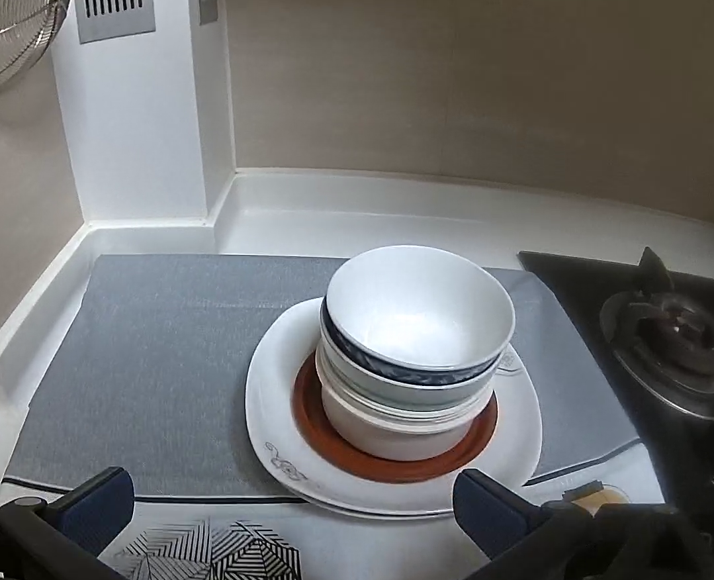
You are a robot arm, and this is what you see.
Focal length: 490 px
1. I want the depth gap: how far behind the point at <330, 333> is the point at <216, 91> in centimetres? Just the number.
21.0
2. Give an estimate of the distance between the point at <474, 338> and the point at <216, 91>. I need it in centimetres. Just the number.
38.9
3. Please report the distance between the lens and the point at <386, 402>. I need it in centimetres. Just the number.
28.2
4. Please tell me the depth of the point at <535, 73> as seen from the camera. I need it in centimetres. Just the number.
56.1
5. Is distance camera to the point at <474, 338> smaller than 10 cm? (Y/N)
N
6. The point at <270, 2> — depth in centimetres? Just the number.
50.4
